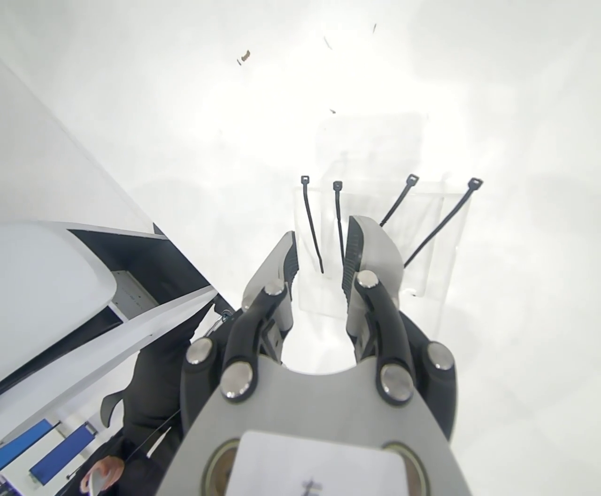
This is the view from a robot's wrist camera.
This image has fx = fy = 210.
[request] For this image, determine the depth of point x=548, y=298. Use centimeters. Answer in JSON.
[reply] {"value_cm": 13.6}
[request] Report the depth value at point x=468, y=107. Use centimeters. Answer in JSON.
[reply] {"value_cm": 11.7}
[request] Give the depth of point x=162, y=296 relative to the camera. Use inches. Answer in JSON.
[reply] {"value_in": 22.3}
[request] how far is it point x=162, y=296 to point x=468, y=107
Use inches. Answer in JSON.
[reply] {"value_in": 28.4}
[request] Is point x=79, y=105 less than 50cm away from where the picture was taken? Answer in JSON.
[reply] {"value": true}
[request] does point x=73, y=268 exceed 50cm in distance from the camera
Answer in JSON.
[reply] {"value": false}
